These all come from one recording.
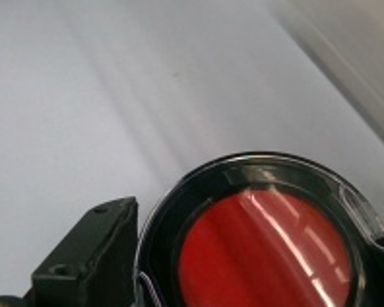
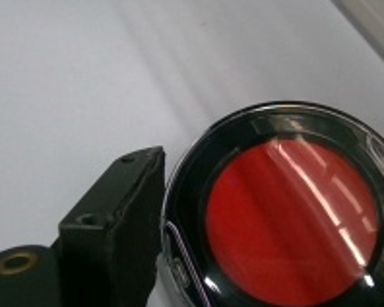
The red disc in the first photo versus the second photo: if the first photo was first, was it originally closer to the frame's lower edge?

yes

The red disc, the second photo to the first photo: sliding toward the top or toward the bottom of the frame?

toward the bottom

